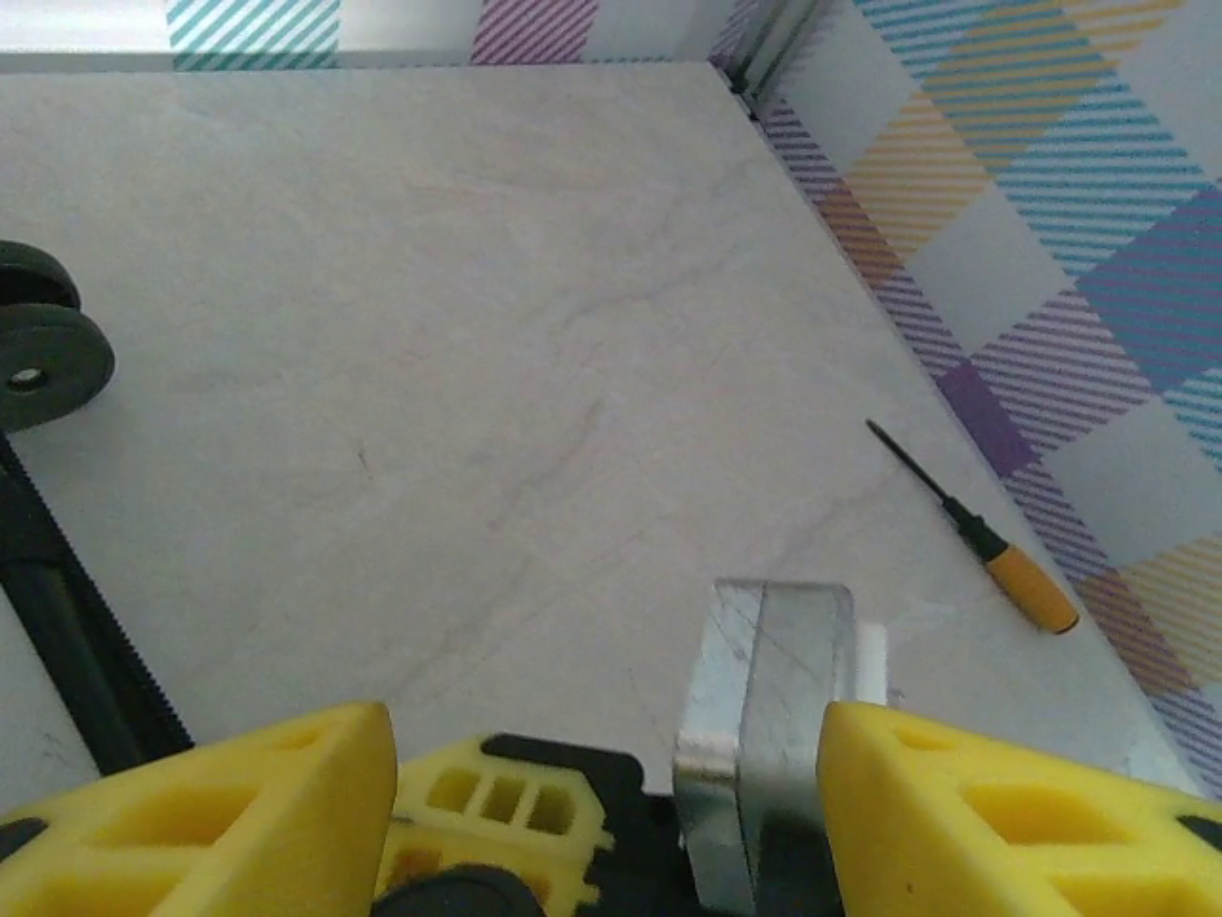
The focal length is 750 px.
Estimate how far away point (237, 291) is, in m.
0.34
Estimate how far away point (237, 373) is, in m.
0.33
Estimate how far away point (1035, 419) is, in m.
0.52
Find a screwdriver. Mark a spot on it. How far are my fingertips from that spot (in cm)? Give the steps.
Where the fingertips would meet: at (606, 744), depth: about 9.3 cm
Screwdriver: at (1022, 579), depth: about 42.5 cm
Ahead = object depth - fingertip depth = 42.5 - 9.3 = 33.2 cm
Right of the fingertips: about 24.1 cm
Down from the fingertips: about 3.3 cm
Straight-line distance = sqrt(ahead^2 + right^2 + down^2) = sqrt(33.2^2 + 24.1^2 + 3.3^2) = 41.2 cm
